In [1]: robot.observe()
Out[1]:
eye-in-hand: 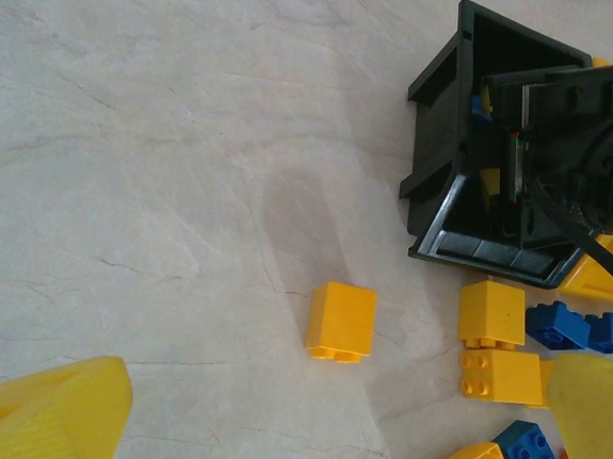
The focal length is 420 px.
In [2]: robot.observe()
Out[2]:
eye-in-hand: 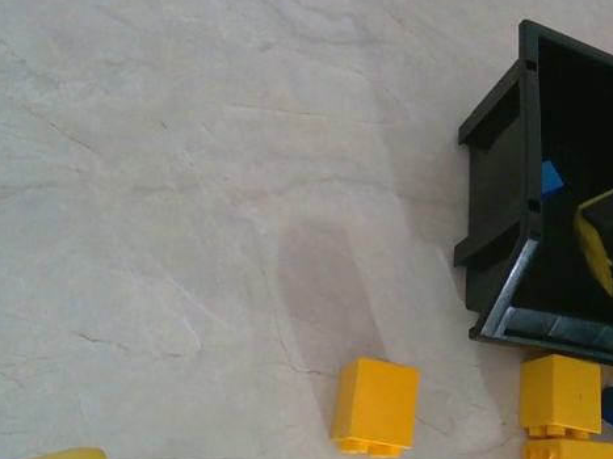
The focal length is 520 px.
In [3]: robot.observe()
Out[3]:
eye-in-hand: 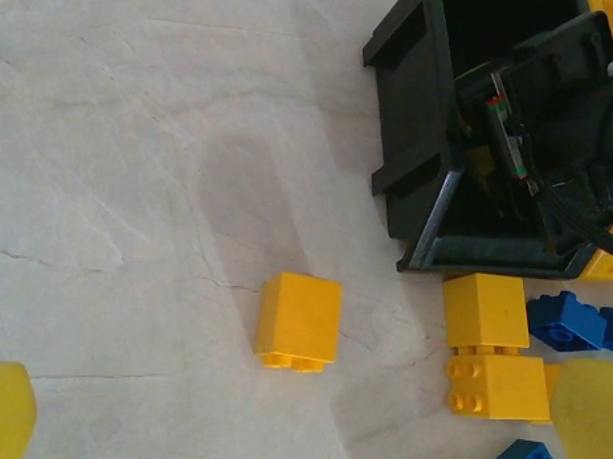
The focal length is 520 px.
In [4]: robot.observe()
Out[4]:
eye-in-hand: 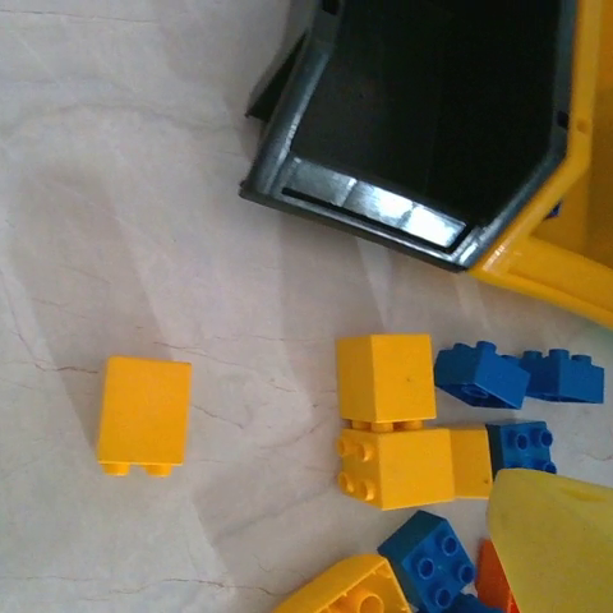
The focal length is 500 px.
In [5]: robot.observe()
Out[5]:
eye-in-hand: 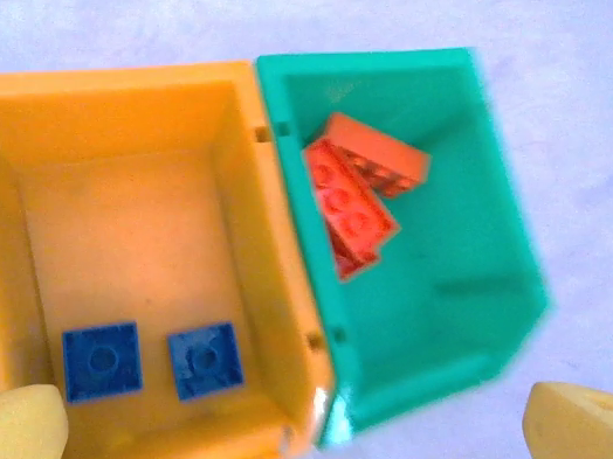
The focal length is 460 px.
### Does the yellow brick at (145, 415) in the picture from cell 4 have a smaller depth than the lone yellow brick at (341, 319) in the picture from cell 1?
yes

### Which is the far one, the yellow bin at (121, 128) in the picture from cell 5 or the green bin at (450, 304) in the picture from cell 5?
the green bin

